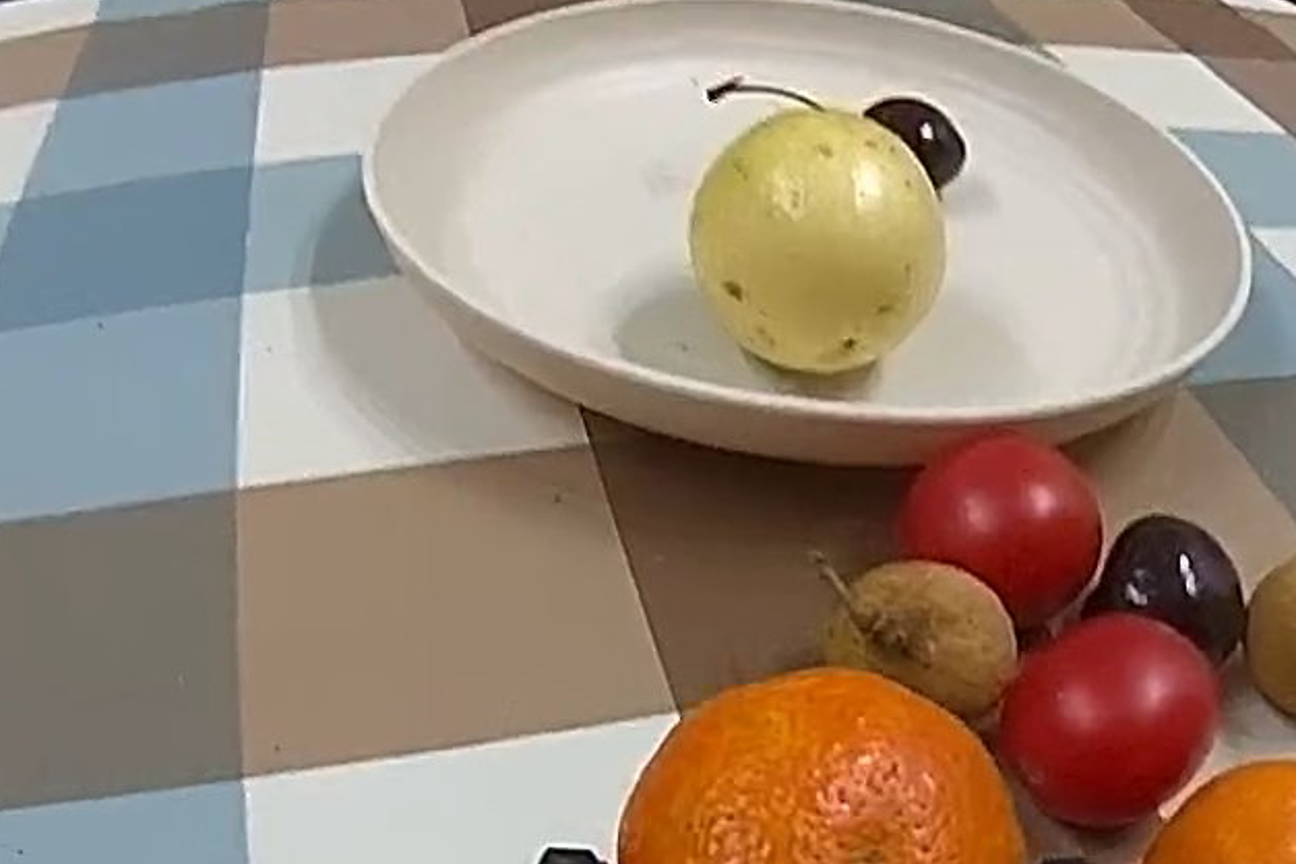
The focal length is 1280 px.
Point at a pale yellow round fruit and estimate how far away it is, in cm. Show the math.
Pixel: (809, 218)
Opposite edges: (730, 144), (904, 335)
Span in the image = √((904 - 730)² + (335 - 144)²) = 258 px
Actual span ≈ 4.8 cm
Depth = focal length × actual span / span in the image = 1280 × 4.8 / 258 = 23.8 cm
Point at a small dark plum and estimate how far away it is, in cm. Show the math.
Pixel: (1164, 573)
Opposite edges: (1107, 556), (1244, 609)
Span in the image = √((1244 - 1107)² + (609 - 556)²) = 147 px
Actual span ≈ 2.4 cm
Depth = focal length × actual span / span in the image = 1280 × 2.4 / 147 = 20.9 cm
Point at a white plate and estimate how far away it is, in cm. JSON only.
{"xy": [534, 172], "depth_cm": 29.3}
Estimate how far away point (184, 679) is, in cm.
18.1
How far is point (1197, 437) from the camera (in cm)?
26.2
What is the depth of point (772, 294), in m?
0.23
